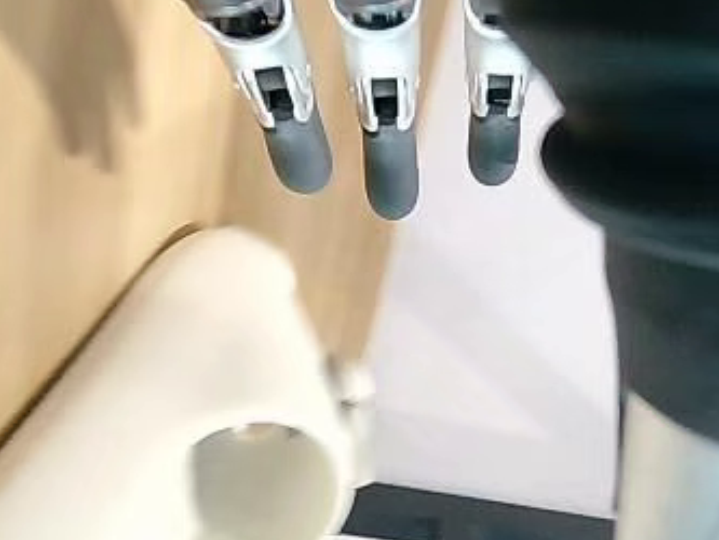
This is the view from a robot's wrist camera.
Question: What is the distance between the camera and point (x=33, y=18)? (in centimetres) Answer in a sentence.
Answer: The distance between the lens and point (x=33, y=18) is 12.1 centimeters.

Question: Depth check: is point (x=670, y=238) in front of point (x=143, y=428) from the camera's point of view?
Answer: Yes

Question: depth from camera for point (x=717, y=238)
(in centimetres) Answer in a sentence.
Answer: Seen from the camera, point (x=717, y=238) lies at a depth of 5.1 centimeters.

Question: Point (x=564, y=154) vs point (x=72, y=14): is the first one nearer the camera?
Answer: Yes

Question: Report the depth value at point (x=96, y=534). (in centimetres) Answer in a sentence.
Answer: Point (x=96, y=534) is at a depth of 13.5 centimeters.

